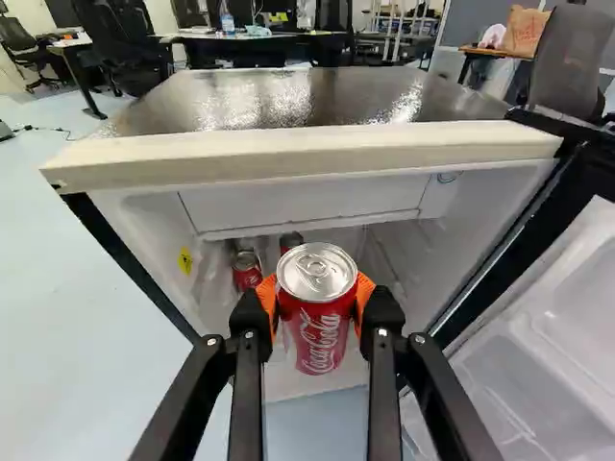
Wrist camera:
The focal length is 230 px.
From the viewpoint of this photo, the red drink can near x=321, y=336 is 166mm away.
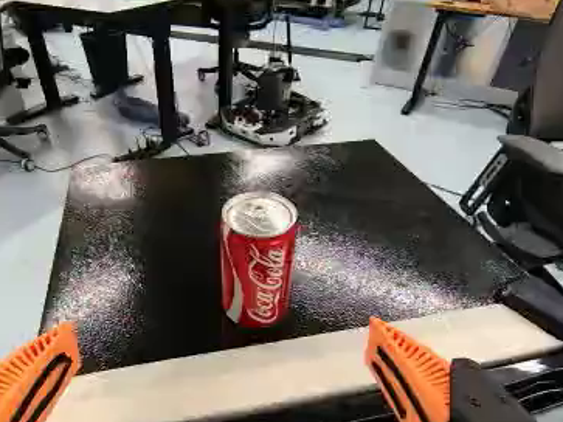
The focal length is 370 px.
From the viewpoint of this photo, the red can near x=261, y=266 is 265mm away.
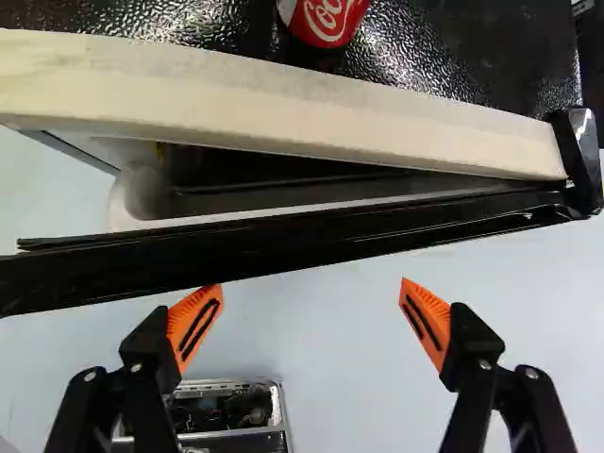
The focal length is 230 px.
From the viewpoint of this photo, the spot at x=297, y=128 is 145mm away.
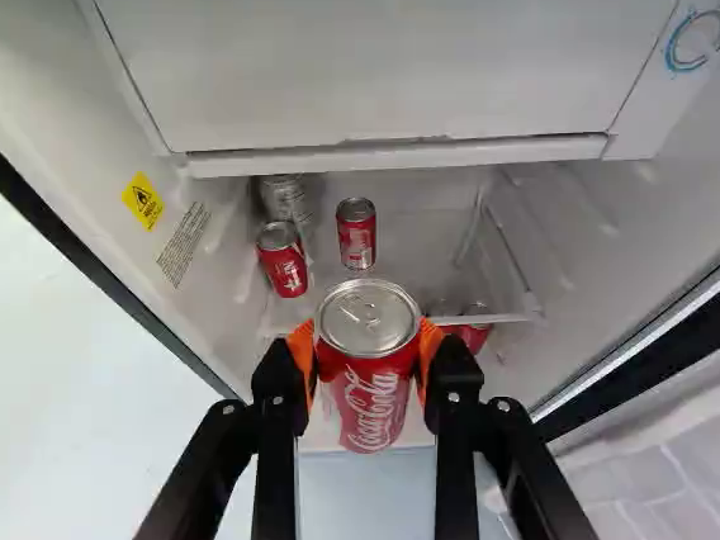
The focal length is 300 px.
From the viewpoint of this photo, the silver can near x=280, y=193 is 399mm away.
